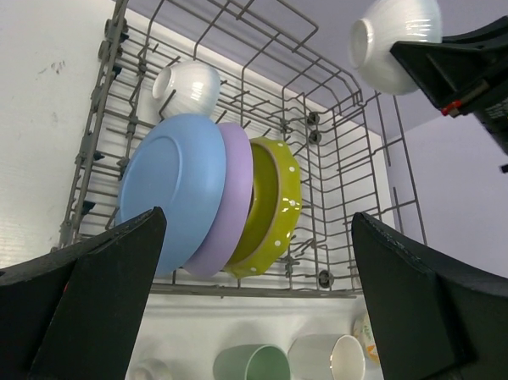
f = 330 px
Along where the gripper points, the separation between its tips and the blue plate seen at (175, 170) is 14.7 centimeters.
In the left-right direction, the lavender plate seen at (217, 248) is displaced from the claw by 5.0 centimeters left.
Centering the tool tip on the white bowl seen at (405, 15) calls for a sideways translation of 14.0 centimeters right.
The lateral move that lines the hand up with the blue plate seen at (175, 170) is 9.5 centimeters left.
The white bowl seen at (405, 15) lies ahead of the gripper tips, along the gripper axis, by 26.2 centimeters.
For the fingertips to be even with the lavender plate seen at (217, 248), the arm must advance 8.1 centimeters.
